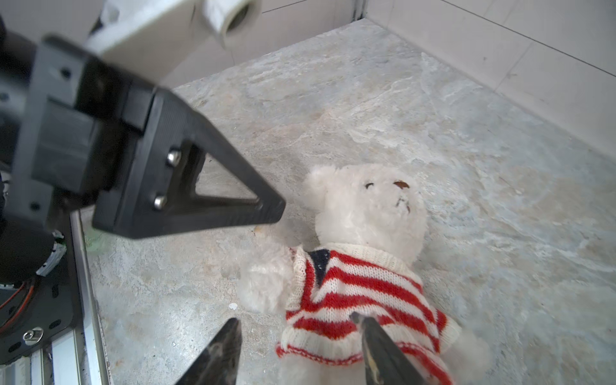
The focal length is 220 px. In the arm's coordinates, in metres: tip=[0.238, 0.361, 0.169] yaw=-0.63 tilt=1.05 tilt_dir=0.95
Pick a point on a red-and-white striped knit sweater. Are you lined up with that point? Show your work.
Red-and-white striped knit sweater: at (347, 278)
Where the gripper would land, going straight down: (295, 340)
Gap right in the image ≈ 0.040 m
Gap up in the image ≈ 0.037 m
Image right, in the arm's axes = (cos(yaw), sin(yaw)) = (cos(-0.63), sin(-0.63)) = (0.808, -0.589)
Image up, in the arm's axes = (-sin(yaw), cos(yaw)) = (0.589, 0.808)
Move = gap right * image right + gap up * image up = 0.040 * (0.808, -0.589) + 0.037 * (0.589, 0.808) = (0.054, 0.006) m
New position = tip + move = (0.238, 0.361) + (0.054, 0.006) = (0.292, 0.367) m
Distance to move = sqrt(0.054^2 + 0.006^2) = 0.054 m
Lined up (within 0.02 m)? 0.054 >= 0.02, so no
